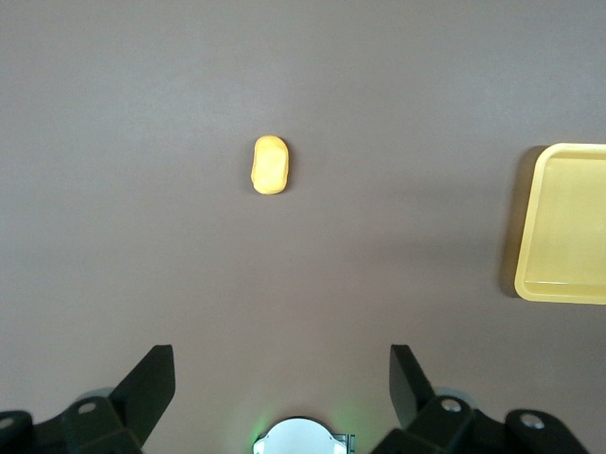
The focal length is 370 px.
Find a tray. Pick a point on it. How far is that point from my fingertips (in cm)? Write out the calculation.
Where the fingertips would meet: at (282, 369), depth ≈ 16.4 cm
Tray: at (568, 222), depth ≈ 60.2 cm
Ahead = object depth - fingertip depth = 60.2 - 16.4 = 43.8 cm
Right of the fingertips ≈ 44.5 cm
Down from the fingertips ≈ -7.6 cm
Total distance = sqrt(ahead^2 + right^2 + down^2) = sqrt(43.8^2 + 44.5^2 + (-7.6)^2) = 62.9 cm
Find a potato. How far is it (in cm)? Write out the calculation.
Location: (270, 165)
Edge pixels: (269, 135), (269, 194)
Size in the image = 194 - 135 = 59 px
Real size ≈ 9.1 cm
Distance from the camera = focal length * real size / size in the image = 370 * 9.1 / 59 = 57.1 cm
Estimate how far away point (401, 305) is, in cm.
65.5
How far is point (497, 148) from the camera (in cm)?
58.4
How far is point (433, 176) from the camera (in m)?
0.60
